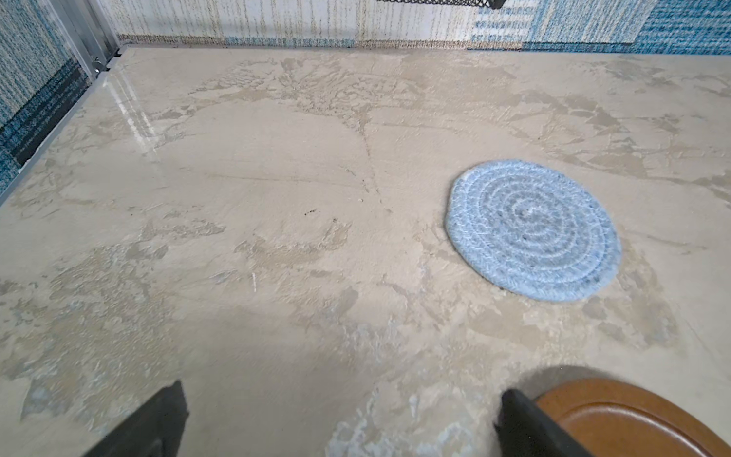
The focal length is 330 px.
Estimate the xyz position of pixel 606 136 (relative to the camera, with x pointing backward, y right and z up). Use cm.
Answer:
(-29.0, 20.1, 7.3)

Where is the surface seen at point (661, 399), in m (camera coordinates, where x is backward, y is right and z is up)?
(-0.161, 0.133, -0.072)

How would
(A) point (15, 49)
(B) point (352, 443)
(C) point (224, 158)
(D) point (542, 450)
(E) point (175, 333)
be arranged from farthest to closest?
(A) point (15, 49) → (C) point (224, 158) → (E) point (175, 333) → (B) point (352, 443) → (D) point (542, 450)

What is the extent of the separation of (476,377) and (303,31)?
14.48 inches

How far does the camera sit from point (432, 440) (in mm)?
152

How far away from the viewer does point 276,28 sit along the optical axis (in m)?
0.363

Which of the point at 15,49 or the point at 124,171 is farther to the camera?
the point at 15,49

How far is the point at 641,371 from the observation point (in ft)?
0.583

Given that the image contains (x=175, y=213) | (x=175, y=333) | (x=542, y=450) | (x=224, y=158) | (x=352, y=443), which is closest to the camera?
(x=542, y=450)

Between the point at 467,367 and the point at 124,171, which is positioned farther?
the point at 124,171

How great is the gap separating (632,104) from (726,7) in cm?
21.1

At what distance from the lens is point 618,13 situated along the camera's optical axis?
0.388 meters

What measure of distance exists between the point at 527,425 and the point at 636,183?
249 millimetres

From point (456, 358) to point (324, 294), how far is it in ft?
0.253

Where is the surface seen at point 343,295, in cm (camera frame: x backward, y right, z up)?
(-18.9, -1.4, -3.5)

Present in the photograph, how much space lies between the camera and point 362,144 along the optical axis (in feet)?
0.872

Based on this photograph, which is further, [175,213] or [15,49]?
[15,49]

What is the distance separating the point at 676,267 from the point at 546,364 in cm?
11.5

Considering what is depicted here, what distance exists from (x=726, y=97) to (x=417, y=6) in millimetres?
306

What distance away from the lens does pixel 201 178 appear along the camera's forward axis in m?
0.234

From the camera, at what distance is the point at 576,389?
0.161 m

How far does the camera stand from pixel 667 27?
1.326ft

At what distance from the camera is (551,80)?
0.337 meters
